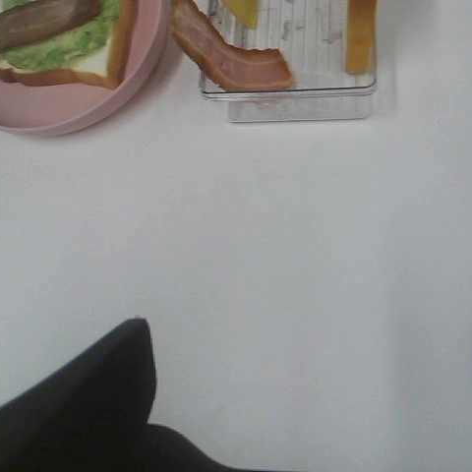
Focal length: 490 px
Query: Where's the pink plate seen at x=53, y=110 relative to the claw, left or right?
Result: Left.
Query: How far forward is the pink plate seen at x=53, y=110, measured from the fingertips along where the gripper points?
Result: Approx. 34.1 centimeters.
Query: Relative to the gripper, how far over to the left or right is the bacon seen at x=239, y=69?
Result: Left: 4.8 centimeters.
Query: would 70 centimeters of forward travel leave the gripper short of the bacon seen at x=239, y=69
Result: Nope.
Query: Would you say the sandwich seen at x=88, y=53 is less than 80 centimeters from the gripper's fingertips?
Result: Yep.
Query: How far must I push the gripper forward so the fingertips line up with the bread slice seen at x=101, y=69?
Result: Approx. 33.6 centimeters.
